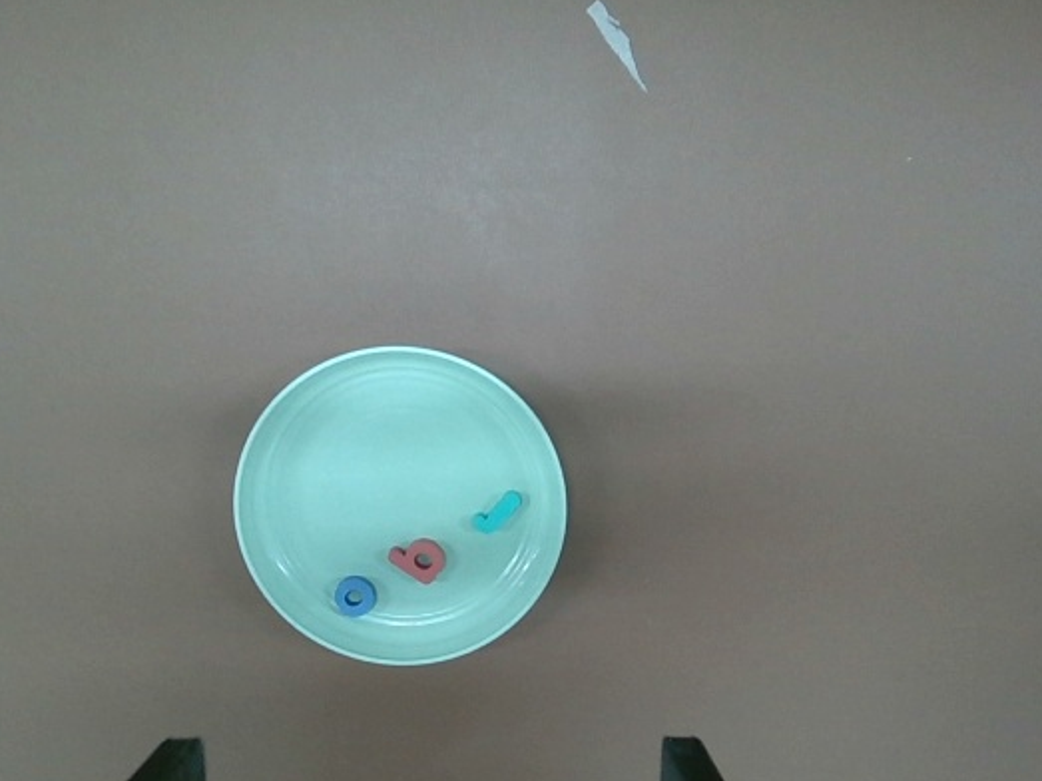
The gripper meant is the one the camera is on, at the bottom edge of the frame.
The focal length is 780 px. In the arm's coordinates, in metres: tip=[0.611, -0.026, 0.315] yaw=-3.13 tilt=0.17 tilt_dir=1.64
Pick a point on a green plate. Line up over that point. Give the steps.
Green plate: pixel (387, 445)
Going straight down, the gripper lands at: (461, 433)
Offset right in the picture ≈ -0.045 m
Offset up in the picture ≈ -0.006 m
Picture right, in the arm's axes = (cos(yaw), sin(yaw)) = (cos(-3.13), sin(-3.13)) = (-1.000, -0.012)
Picture up, in the arm's axes = (-sin(yaw), cos(yaw)) = (0.012, -1.000)
Move = offset right × picture right + offset up × picture up = -0.045 × (-1.000, -0.012) + (-0.006) × (0.012, -1.000) = (0.045, 0.007) m
Goal = tip + move = (0.611, -0.026) + (0.045, 0.007) = (0.656, -0.019) m
Distance to move = √(0.045² + 0.007²) = 0.046 m
Lined up before the move (within 0.02 m)? 0.046 ≥ 0.02, so no
